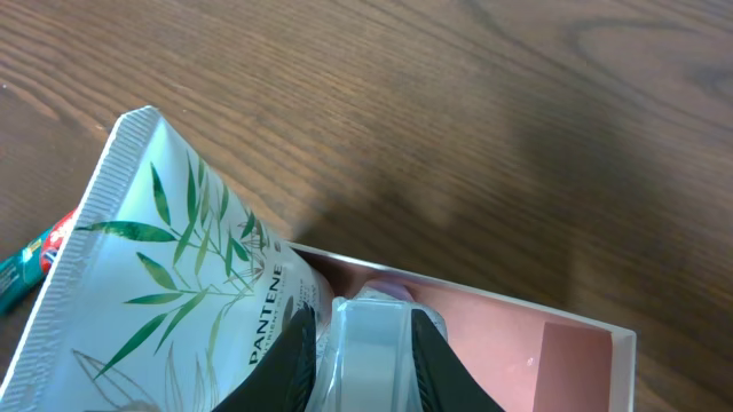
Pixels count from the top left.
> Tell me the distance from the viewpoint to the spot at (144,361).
Approx. 7.9 cm
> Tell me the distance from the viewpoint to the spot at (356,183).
Approx. 28.4 cm
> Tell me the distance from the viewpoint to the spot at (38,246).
Approx. 26.3 cm
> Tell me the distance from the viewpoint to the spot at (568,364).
Approx. 20.9 cm
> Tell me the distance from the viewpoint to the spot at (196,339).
Approx. 9.4 cm
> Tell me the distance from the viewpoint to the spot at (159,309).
Approx. 8.2 cm
